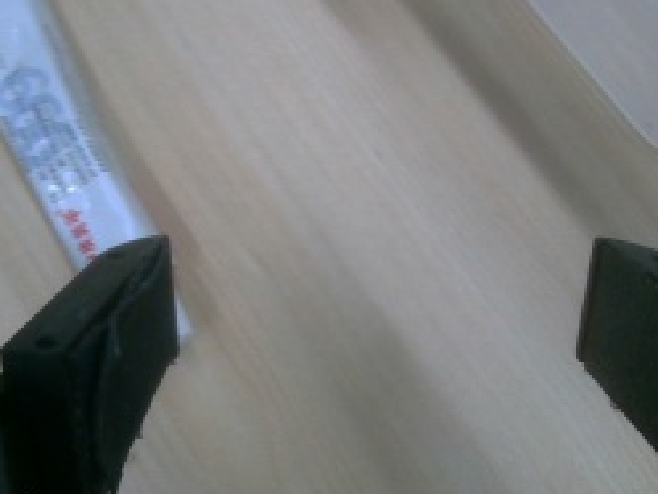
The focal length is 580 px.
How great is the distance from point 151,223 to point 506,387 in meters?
0.108

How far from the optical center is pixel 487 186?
17.4 cm

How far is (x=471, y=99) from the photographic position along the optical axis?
17.9 centimetres

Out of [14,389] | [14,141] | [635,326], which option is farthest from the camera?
[14,141]

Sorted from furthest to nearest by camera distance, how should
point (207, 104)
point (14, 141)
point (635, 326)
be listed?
1. point (207, 104)
2. point (14, 141)
3. point (635, 326)

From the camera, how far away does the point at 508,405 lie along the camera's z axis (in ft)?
0.530

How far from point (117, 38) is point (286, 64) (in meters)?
0.052

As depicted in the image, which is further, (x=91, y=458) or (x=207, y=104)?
(x=207, y=104)

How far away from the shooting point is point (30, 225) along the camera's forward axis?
158 mm

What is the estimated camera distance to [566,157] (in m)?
0.178

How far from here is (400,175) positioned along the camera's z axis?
0.563 feet

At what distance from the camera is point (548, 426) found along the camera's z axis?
0.530 feet

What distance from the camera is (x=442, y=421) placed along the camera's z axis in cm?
15.9

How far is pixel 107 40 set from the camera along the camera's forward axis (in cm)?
17.1

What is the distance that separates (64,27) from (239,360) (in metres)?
0.113

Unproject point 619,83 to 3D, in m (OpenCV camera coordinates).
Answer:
(0.094, -0.053, 0.185)

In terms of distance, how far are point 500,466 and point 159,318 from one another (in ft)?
0.362

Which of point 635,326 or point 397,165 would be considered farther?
point 397,165

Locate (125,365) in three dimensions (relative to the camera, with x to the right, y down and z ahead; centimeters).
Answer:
(-2.7, 1.6, 7.8)

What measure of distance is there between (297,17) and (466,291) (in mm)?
99

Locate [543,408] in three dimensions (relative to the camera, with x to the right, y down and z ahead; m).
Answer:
(0.060, 0.045, 0.162)

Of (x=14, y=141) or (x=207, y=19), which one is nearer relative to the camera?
(x=14, y=141)

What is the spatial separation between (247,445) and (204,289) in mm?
43
